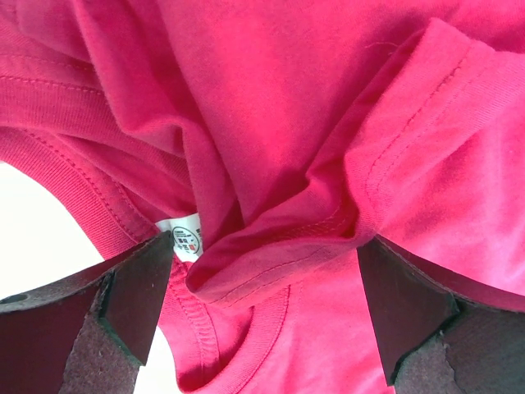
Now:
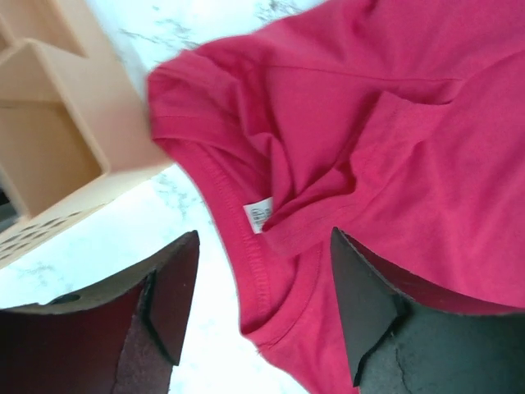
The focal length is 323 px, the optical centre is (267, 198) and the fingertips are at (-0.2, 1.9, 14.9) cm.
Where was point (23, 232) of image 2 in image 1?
out of view
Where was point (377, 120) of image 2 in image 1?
[412, 86]
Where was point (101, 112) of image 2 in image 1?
out of view
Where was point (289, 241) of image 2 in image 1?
[238, 295]
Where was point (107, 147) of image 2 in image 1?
out of view
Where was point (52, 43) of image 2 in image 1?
out of view
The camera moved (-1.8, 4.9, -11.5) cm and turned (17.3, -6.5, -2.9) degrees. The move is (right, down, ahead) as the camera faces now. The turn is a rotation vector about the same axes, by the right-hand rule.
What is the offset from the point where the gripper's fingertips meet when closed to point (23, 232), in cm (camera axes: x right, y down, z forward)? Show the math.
In image 1: out of view, so can't triangulate
Estimated depth ≈ 21.5 cm
Right of the camera ≈ -16.5 cm
Down from the camera ≈ 2.3 cm
Offset = (right, down, depth) - fingertips = (-16.5, 2.3, 21.5) - (-0.2, 1.9, 14.9) = (-16.3, 0.4, 6.6) cm
Would the fingertips close on that exact spot? no
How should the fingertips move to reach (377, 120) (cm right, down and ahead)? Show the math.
In image 1: (412, 86)
Lens distortion: small
With the camera's turn undone = (412, 86) rotated by (-17.3, 6.5, 2.9) degrees = (452, 193)
Disparity in x = 452 - 377 = 75 px
Pixels from centre = 452 - 267 = 185 px
Depth = (focal length · move right - pixels from centre · move ahead) / disparity = (323 · (-1.8) - 185 · (-11.5)) / 75 = (-581.4 - (-2127.5)) / 75 = 1546.1 / 75 = 20.6 cm
Right of the camera = (x - centre x) · depth / focal length = (377 - 267) · 20.6 / 323 = 7.0 cm
Down from the camera = (y - centre y) · depth / focal length = (120 - 198) · 20.6 / 323 = -5.0 cm
Offset = (right, down, depth) - fingertips = (7.0, -5.0, 20.6) - (-0.2, 1.9, 14.9) = (7.2, -6.9, 5.7) cm
Would the fingertips close on that exact spot? no
